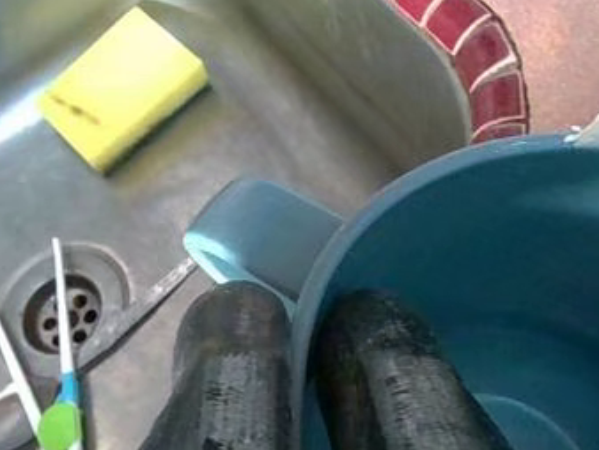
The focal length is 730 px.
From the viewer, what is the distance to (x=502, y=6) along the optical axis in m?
0.25

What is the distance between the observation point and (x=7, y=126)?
0.46 m

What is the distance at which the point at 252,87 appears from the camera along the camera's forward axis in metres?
0.44

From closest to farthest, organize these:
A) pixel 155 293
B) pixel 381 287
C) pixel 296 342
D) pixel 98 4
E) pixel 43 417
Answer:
pixel 296 342
pixel 381 287
pixel 43 417
pixel 155 293
pixel 98 4

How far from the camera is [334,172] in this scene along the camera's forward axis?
398mm

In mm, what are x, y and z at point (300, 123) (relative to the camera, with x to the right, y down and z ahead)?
(0, -58, 415)

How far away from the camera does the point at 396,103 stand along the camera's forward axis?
31.3 cm

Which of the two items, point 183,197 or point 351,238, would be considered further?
point 183,197

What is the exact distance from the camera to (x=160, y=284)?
1.327 ft

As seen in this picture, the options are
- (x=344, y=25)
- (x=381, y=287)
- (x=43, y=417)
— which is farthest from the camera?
(x=43, y=417)

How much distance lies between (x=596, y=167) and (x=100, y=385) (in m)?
0.34

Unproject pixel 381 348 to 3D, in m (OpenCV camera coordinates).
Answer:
(0.008, 0.012, 0.070)

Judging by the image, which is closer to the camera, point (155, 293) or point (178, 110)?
point (155, 293)

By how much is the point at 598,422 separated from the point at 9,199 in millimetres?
407

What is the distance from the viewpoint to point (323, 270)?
0.08m

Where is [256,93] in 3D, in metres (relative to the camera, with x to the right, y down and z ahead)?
(-0.027, -0.080, 0.438)

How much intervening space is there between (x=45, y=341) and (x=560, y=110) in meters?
0.31

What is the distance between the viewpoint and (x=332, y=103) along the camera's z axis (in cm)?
39.2

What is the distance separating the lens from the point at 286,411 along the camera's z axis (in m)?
0.06

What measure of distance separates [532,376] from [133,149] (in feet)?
1.19

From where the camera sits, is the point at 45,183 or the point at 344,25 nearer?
the point at 344,25

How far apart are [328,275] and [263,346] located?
0.050ft
